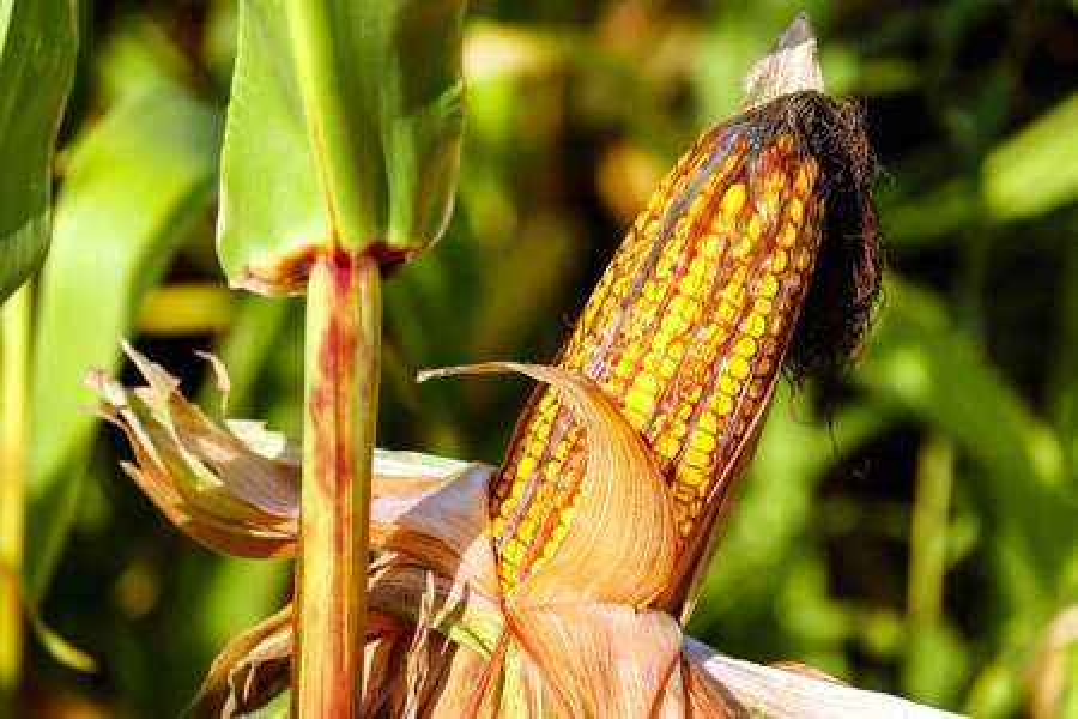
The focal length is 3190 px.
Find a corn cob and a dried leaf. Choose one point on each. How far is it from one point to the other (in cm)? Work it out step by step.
Corn cob: at (679, 329), depth: about 90.5 cm
Dried leaf: at (604, 509), depth: about 89.3 cm
Offset across the image: about 5.5 cm
Depth offset = 90.5 - 89.3 = 1.2 cm
Total distance = sqrt(offset across the image^2 + depth offset^2) = sqrt(5.5^2 + 1.2^2) = 5.6 cm
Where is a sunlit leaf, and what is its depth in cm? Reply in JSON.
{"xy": [108, 279], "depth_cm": 130.9}
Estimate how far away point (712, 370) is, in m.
0.903
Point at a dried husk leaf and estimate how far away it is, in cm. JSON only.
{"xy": [259, 473], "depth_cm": 94.4}
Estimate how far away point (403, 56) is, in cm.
85.5
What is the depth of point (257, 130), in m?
0.858
